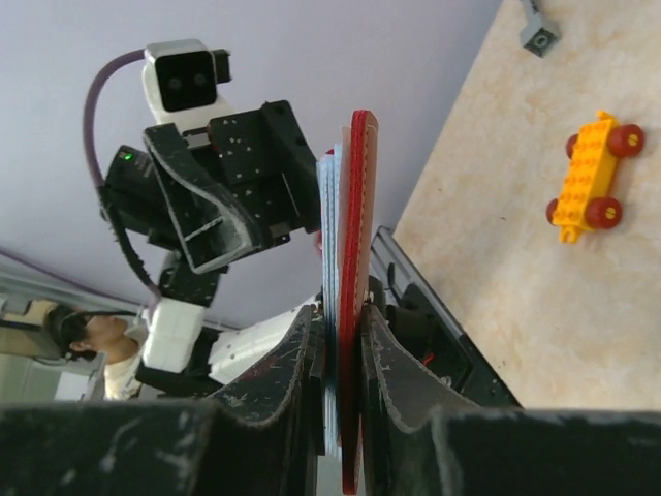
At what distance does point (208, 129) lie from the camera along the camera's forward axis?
325 millimetres

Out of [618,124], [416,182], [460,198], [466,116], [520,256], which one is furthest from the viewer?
[416,182]

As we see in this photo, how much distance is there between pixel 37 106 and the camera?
26.29 inches

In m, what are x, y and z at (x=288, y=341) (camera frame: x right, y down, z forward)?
(-0.010, 0.022, 0.106)

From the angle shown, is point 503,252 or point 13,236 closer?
point 503,252

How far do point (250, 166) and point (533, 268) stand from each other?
0.972 ft

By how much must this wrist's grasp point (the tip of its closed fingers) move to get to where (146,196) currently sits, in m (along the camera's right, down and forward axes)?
(-0.154, -0.063, 0.222)

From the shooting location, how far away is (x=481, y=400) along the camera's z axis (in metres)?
0.45

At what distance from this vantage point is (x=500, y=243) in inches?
19.61

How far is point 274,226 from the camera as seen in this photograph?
12.83 inches

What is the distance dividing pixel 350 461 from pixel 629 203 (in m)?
0.36

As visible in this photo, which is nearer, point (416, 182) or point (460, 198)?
point (460, 198)

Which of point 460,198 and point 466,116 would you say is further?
point 466,116

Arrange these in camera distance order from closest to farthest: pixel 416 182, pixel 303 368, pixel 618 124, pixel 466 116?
pixel 303 368, pixel 618 124, pixel 466 116, pixel 416 182

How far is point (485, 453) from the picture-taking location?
3.1 cm

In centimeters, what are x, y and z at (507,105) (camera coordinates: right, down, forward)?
(23.0, -18.4, 56.6)

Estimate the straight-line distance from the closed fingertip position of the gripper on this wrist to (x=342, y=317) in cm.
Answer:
3.1

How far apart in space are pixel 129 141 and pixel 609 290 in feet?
2.20

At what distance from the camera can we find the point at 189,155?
0.949 feet

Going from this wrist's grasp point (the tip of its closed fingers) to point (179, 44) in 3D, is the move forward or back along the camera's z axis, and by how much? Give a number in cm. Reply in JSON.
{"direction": "forward", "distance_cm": 17.1}

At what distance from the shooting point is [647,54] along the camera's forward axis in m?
0.38

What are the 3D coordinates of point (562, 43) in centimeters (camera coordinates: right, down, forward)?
(26.8, -23.6, 49.9)

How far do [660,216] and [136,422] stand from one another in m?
0.40

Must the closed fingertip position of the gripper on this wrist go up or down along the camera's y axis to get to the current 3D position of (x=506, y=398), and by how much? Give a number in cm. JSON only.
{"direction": "down", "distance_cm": 12.3}

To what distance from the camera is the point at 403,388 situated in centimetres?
7.9

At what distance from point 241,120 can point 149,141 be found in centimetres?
6.6

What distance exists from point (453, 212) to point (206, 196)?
0.42 meters
